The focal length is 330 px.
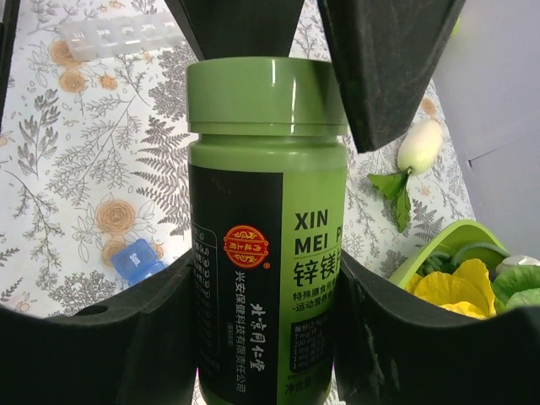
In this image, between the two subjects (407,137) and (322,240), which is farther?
(407,137)

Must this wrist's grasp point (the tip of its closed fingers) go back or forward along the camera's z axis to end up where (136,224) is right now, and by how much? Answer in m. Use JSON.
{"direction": "forward", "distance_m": 0.218}

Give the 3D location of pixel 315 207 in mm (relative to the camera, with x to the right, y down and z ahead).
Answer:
(12, 0, 87)

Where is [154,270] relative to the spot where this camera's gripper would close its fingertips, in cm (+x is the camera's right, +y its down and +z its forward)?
(-11.7, 4.7, 18.9)

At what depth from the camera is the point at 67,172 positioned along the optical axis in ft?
1.170

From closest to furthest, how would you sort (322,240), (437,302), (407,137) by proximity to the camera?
(322,240) → (437,302) → (407,137)

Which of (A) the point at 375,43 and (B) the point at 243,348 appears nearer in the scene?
(A) the point at 375,43

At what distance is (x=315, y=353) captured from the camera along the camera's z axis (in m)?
0.101

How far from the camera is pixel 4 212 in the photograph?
0.323 m

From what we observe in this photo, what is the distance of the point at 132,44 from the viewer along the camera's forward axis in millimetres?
423

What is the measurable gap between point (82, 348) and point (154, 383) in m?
0.034

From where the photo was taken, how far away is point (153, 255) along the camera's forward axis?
13.49 inches

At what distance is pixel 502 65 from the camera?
1.889ft

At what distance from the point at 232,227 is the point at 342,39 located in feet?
0.163

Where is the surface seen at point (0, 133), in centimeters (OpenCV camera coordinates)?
(-28.3, -7.6, 34.4)

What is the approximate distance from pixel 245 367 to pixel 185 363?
0.070 ft

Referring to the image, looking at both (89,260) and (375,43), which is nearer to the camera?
(375,43)

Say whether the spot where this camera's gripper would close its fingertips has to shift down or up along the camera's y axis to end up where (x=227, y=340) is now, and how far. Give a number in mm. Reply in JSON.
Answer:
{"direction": "down", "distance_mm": 20}

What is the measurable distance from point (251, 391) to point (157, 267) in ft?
0.874

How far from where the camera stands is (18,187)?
335mm

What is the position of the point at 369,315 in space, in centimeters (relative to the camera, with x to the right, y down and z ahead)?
(2.4, 2.7, 8.1)

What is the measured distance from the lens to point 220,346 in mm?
97

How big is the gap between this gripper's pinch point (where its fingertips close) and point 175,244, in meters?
0.252

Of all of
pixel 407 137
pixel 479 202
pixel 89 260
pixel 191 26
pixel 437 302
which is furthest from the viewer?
pixel 479 202

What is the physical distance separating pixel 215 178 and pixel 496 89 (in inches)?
26.79

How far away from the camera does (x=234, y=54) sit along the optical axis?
13.2 cm

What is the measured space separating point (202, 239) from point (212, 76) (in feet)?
0.141
